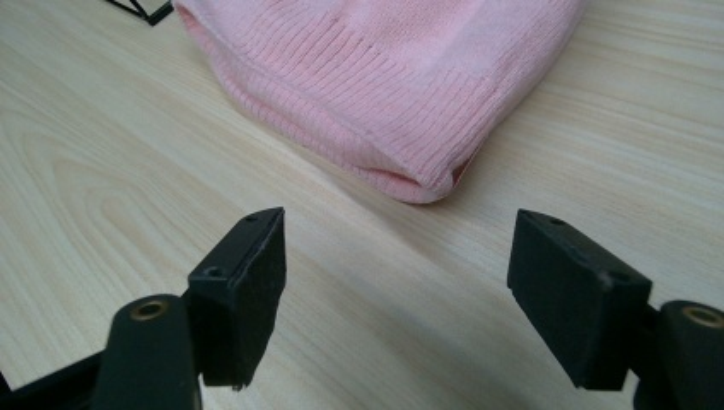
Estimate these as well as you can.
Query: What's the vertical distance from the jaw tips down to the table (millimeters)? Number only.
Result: 25
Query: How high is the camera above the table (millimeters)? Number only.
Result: 127
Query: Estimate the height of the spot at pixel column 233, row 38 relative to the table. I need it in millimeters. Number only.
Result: 25
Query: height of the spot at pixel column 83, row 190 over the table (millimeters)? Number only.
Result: 0
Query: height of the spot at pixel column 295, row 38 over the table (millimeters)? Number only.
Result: 23
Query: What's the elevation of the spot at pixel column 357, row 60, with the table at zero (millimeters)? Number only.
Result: 17
